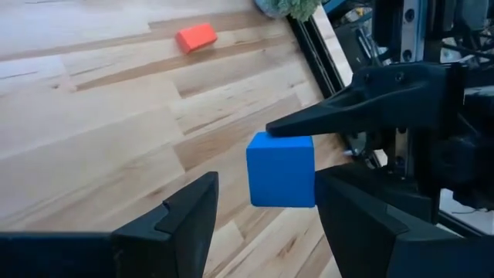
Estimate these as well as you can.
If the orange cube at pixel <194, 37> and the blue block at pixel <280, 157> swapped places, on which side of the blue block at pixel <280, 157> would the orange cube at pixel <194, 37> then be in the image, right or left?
Right.
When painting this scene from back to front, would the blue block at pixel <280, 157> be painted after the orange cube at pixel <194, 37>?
Yes.
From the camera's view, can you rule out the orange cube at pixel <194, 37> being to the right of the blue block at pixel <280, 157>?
Yes.
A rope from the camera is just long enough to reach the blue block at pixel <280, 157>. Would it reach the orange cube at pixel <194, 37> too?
No.
